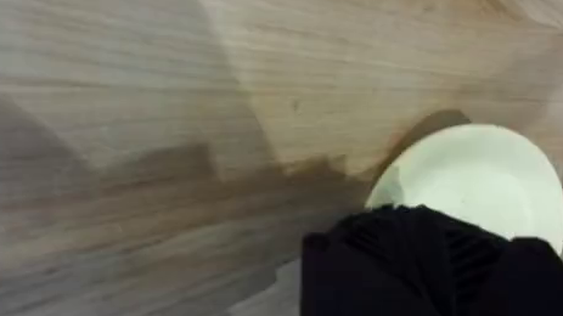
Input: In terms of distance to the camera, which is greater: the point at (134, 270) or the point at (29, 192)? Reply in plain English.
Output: The point at (134, 270), by depth.
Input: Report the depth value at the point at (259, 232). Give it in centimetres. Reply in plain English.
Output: Maybe 16.5 cm.
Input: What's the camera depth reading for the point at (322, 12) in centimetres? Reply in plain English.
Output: That's 15.6 cm.
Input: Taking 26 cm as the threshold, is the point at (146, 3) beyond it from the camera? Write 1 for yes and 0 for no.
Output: 0
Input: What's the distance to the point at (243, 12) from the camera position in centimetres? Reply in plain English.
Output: Around 13.7 cm.
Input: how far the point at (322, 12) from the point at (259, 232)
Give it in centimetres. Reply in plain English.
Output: 8.2 cm or so.
